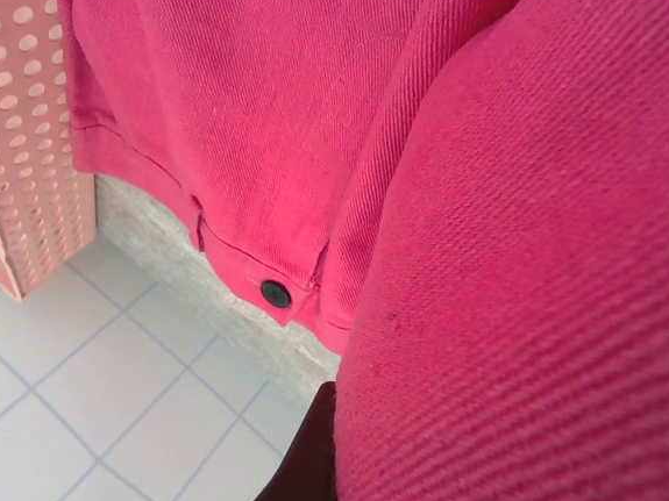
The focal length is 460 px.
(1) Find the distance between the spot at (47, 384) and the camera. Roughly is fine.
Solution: 16 inches
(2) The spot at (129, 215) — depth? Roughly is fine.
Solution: 14 inches
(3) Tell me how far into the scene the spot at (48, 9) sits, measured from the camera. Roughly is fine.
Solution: 8 inches
